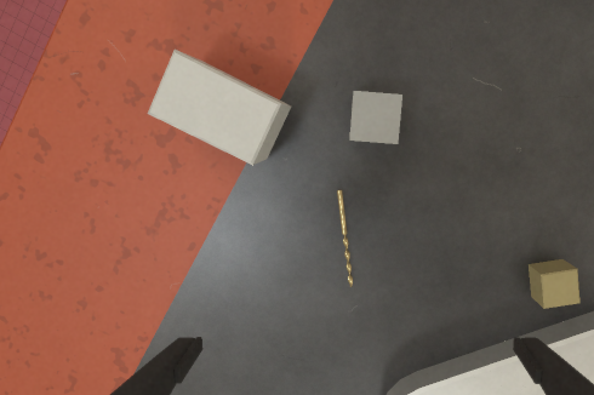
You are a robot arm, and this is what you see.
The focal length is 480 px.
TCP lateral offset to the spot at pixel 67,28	6.1in to the left
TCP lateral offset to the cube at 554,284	4.3in to the right
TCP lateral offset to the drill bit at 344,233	0.3in to the left
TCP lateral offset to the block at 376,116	0.4in to the right
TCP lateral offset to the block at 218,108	2.5in to the left
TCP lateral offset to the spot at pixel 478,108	2.6in to the right
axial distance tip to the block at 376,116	3.9in
